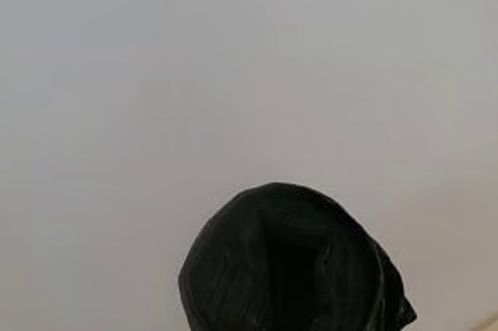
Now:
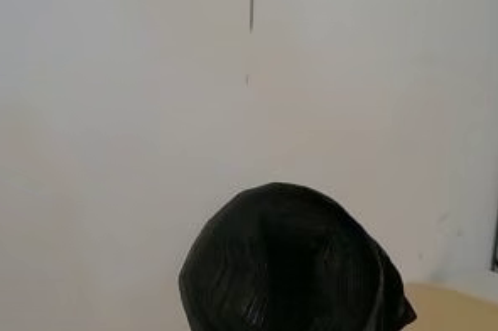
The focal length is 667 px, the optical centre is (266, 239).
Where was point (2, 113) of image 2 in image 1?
[413, 69]
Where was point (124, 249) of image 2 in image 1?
[457, 170]
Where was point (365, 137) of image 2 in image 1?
out of view
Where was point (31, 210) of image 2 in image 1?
[414, 132]
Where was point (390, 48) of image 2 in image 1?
out of view
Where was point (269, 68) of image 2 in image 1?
out of view
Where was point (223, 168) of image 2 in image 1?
out of view
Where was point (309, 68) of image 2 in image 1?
out of view
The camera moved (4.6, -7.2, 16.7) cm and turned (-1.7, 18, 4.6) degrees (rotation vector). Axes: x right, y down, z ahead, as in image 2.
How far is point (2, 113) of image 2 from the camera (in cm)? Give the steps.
In image 1: (413, 69)
Lens distortion: small
Without the rotation = (413, 69) rotated by (1.7, -18, -4.6) degrees = (187, 48)
Shift in x = 187 − 2 = 185 px
Pixels from centre = 187 − 266 = -79 px
Depth = (focal length × move right − pixels from centre × move ahead) ÷ shift = (667 × 4.6 − (-79) × 16.7) ÷ 185 = (3068.2 − (-1319.3)) ÷ 185 = 4387.5 ÷ 185 = 23.7 cm
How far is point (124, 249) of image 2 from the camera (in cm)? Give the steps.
In image 1: (457, 170)
Lens distortion: small
Without the rotation = (457, 170) rotated by (1.7, -18, -4.6) degrees = (236, 146)
Shift in x = 236 − 124 = 112 px
Pixels from centre = 236 − 266 = -30 px
Depth = (focal length × move right − pixels from centre × move ahead) ÷ shift = (667 × 4.6 − (-30) × 16.7) ÷ 112 = (3068.2 − (-501)) ÷ 112 = 3569.2 ÷ 112 = 31.9 cm
